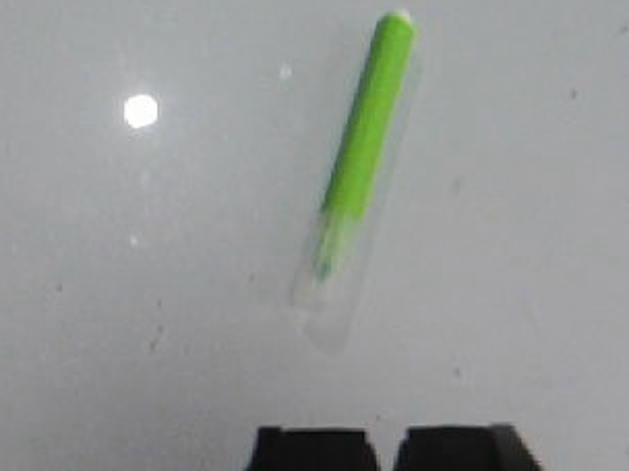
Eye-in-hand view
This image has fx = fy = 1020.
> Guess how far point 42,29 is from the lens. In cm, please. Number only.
42.7
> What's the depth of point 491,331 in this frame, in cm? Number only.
36.7
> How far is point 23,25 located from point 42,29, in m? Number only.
0.008
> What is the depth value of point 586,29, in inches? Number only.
16.6
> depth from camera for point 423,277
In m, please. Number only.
0.377
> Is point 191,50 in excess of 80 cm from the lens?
no
